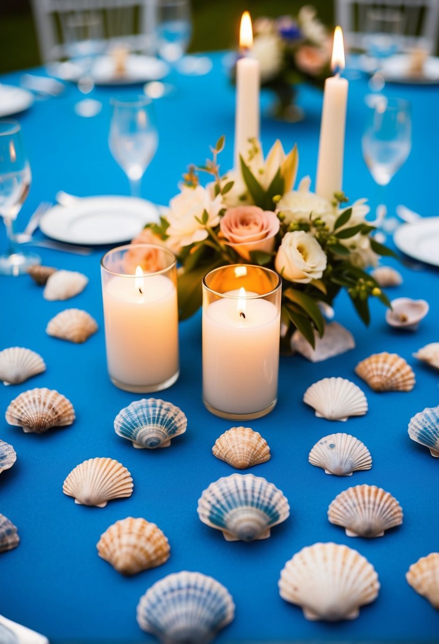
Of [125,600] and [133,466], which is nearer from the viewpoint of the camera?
[125,600]

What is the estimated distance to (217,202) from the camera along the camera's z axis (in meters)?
1.01

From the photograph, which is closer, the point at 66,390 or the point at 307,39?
the point at 66,390

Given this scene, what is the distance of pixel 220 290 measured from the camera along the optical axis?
0.97 metres

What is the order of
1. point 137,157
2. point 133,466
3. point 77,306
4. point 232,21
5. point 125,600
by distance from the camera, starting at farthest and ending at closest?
point 232,21
point 137,157
point 77,306
point 133,466
point 125,600

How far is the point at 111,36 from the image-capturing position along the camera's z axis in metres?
3.86

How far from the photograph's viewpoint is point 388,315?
1.20m

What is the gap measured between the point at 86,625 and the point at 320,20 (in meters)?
7.47

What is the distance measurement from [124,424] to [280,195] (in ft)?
1.49

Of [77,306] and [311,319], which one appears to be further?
[77,306]

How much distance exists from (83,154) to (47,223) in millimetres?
525

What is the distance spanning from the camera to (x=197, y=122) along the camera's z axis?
2184mm

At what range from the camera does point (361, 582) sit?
0.67 meters

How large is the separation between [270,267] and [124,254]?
0.76 ft

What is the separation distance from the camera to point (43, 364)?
3.48 ft

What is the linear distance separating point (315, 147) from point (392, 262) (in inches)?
27.2

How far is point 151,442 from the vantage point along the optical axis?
884 millimetres

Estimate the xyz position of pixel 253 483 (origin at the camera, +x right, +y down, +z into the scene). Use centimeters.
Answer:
(4, 18, 75)

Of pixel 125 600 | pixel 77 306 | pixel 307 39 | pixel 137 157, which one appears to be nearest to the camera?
pixel 125 600

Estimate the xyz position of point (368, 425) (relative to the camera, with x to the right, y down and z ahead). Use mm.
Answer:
(215, 149, 954)

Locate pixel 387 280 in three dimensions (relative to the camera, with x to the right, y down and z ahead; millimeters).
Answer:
(332, -82, 1302)

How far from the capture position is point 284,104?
2.20 metres

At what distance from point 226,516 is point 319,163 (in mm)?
636
